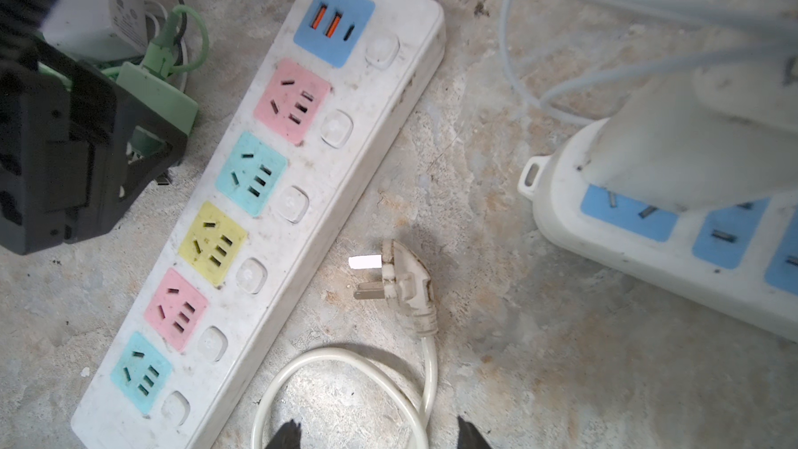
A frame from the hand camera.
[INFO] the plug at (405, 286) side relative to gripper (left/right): right
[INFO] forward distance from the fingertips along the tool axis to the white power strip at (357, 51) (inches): 4.7
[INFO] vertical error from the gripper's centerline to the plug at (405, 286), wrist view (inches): up by 0.6
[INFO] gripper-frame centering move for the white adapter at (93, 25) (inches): left by 7.0 and up by 5.2
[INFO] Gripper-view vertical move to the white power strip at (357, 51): up
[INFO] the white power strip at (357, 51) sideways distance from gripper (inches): left by 0.3
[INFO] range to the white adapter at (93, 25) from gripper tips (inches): 11.3
